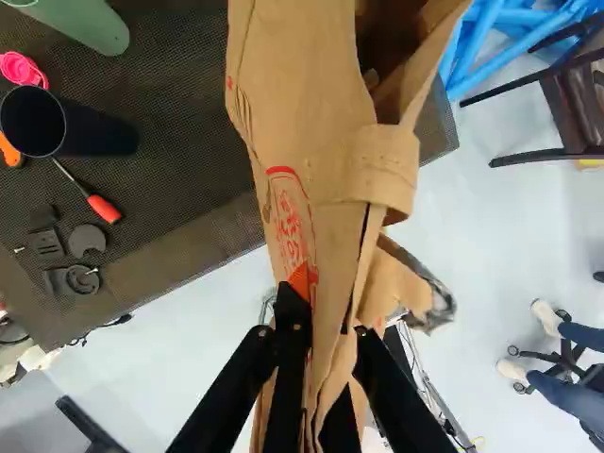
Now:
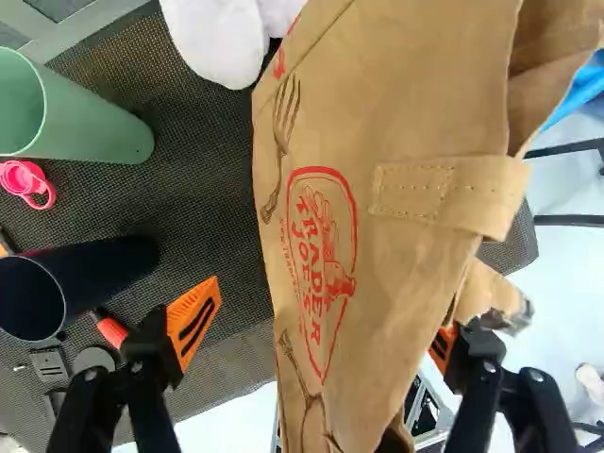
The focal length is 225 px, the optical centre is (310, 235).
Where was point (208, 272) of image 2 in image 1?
[181, 157]
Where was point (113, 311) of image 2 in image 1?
[100, 189]
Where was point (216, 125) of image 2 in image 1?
[182, 20]
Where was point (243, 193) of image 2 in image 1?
[207, 83]
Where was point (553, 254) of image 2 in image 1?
[509, 196]
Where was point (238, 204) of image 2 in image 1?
[203, 92]
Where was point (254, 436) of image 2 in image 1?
hidden
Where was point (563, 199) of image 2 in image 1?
[520, 145]
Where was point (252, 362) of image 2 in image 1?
[223, 239]
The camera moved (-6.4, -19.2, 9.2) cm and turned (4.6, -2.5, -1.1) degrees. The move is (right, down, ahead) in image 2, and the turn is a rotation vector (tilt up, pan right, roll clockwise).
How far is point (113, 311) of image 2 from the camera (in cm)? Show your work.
In image 1: (100, 189)
Lens distortion: small
Corrected for the turn = (100, 189) rotated by (-4.6, 2.5, 1.1) degrees = (121, 205)
Parallax in y = 205 − 311 = -106 px
Pixels from centre = 205 − 235 = -30 px
Depth = (focal length × move down − pixels from centre × move ahead) / parallax = (225 × (-19.2) − (-30) × 9.2) / (-106) = (-4320 − (-276)) / (-106) = -4044 / (-106) = 38.2 cm
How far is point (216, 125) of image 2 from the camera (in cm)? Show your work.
In image 1: (182, 20)
Lens distortion: too large to triangulate
Depth by eye ≈ 33.8 cm
